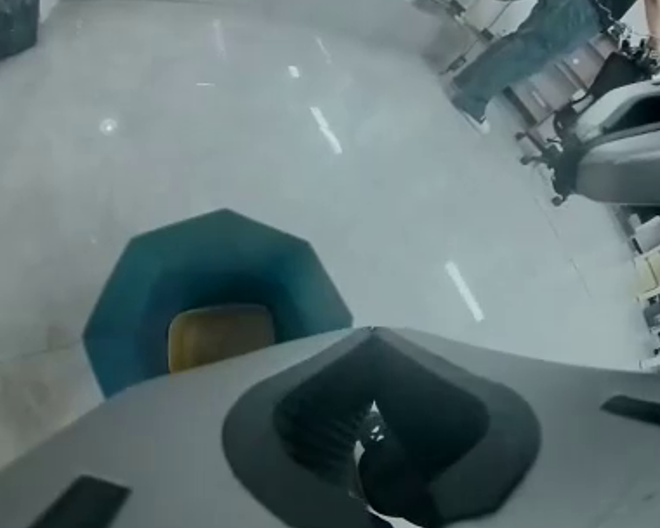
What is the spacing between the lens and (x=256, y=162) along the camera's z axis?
2.019 feet

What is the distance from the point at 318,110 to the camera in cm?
76.1

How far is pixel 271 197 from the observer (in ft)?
1.99

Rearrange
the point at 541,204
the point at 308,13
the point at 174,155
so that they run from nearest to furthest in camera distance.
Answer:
the point at 174,155 → the point at 308,13 → the point at 541,204

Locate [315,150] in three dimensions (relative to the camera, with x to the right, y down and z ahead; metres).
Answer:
(-0.050, -0.320, 0.701)

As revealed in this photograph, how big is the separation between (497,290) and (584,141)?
0.87 meters

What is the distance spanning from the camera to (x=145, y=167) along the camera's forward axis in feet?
1.64

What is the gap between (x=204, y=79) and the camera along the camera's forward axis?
24.34 inches

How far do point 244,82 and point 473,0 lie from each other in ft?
11.04

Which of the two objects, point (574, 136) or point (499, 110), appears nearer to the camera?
point (574, 136)

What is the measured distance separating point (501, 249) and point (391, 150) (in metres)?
0.58

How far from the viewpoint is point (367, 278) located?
63.3 centimetres

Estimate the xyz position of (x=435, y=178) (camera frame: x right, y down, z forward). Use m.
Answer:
(0.391, -0.312, 0.886)

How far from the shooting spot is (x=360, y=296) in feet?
2.01

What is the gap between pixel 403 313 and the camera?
25.14 inches

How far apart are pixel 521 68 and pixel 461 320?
1380 mm

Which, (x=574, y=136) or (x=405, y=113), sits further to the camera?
(x=405, y=113)

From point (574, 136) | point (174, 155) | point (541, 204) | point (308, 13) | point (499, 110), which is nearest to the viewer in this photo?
point (574, 136)

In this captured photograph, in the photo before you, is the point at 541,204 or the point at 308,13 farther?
the point at 541,204

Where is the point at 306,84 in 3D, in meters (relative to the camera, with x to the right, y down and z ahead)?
(-0.105, -0.622, 0.785)

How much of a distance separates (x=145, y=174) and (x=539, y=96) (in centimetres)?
306.2

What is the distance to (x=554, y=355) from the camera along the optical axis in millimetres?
806

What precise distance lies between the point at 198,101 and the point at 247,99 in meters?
0.14
